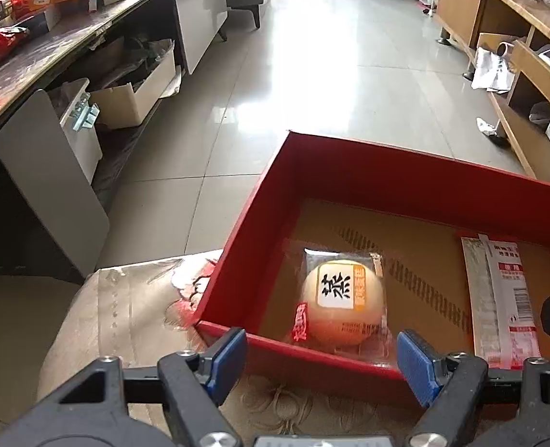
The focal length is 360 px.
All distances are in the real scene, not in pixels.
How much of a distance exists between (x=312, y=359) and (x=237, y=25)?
1631mm

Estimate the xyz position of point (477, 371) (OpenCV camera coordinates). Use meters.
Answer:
(0.053, 0.039, 0.078)

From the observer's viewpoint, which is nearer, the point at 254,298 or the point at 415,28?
the point at 254,298

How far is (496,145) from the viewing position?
31.03 inches

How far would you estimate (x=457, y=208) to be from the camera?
10.86 inches

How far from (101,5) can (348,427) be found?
79.2 cm

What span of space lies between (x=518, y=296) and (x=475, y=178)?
101 mm

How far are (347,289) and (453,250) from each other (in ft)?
0.388

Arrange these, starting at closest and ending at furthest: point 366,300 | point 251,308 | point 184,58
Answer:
point 366,300
point 251,308
point 184,58

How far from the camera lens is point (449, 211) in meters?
0.280

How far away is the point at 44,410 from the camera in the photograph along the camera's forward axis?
2.42 inches

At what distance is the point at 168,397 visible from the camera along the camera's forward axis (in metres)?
0.078

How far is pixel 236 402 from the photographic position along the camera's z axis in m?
0.215

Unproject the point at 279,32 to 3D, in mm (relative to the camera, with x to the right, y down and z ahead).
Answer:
(-4, -808, 1368)

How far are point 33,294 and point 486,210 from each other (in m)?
0.629

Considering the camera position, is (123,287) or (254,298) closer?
(254,298)

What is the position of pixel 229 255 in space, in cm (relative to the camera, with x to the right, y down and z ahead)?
(-2.8, 1.9, 21.3)

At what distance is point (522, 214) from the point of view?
25.3 cm

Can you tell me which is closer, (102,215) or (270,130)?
(102,215)

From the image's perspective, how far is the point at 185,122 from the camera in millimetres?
923

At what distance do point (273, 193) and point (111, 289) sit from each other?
15.7cm

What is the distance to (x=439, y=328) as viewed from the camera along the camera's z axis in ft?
0.754

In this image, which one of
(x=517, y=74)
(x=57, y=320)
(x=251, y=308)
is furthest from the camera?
(x=517, y=74)
